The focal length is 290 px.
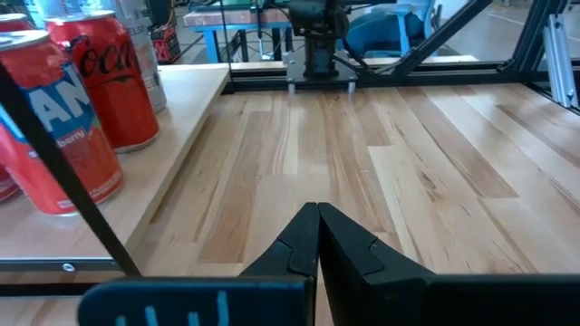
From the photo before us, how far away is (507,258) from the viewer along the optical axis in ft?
0.760

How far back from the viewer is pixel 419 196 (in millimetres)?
295

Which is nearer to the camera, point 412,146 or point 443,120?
point 412,146

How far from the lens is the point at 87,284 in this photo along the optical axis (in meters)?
0.226

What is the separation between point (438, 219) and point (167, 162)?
0.262 m

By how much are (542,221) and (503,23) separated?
10.381 feet

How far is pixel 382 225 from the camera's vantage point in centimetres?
26.7

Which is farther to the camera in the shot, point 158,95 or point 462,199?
point 158,95

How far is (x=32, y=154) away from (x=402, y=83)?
20.92 inches

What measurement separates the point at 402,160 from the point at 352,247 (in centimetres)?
30.3

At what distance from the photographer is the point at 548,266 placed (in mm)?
224

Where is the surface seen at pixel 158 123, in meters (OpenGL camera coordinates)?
(-0.149, 0.047, -0.325)

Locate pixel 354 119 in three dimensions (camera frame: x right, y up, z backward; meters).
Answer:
(0.094, 0.070, -0.442)

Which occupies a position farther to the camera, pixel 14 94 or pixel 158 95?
pixel 158 95

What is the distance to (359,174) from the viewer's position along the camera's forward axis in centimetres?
33.0

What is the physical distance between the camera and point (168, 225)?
0.275 metres

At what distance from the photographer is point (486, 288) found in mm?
35

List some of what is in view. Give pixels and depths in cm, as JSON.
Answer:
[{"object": "pale shelf board", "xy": [161, 145], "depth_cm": 31.2}]
